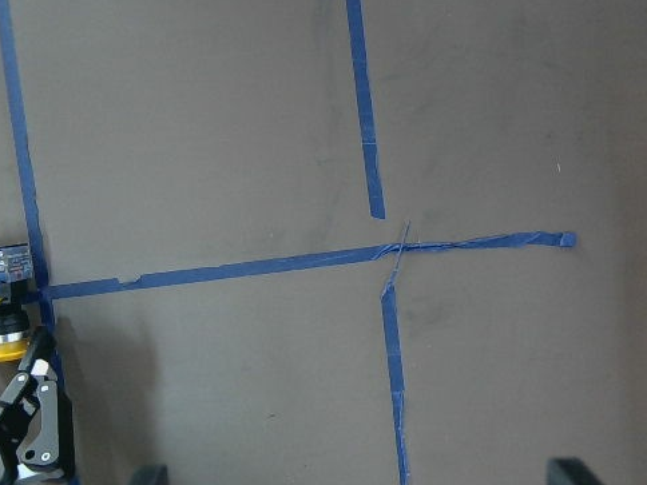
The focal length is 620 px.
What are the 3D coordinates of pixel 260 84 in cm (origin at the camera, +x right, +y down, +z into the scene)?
(-4.4, -10.9, 43.0)

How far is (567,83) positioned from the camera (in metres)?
0.43

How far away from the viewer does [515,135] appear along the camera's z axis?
1.424 ft

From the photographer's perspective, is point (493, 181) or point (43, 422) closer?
point (43, 422)

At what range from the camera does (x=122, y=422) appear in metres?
0.44

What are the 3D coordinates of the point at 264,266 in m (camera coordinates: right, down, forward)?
(-0.042, 0.017, 0.438)

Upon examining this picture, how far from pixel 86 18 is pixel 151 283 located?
0.621ft

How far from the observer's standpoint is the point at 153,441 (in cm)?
44.5

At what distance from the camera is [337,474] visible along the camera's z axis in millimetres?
448

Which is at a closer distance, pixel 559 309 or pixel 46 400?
pixel 46 400

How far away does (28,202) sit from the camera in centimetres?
43.4

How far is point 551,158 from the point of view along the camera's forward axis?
435mm

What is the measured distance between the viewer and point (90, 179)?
1.421ft

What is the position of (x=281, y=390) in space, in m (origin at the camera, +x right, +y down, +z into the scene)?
(-0.030, 0.107, 0.444)

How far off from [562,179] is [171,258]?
27.8cm

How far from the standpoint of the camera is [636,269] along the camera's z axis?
0.44 meters

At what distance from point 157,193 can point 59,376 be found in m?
0.15

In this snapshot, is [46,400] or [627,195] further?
[627,195]

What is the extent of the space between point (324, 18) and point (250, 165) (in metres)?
0.11

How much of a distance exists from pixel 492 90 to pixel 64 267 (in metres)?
0.32

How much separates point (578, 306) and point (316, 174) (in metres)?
0.21
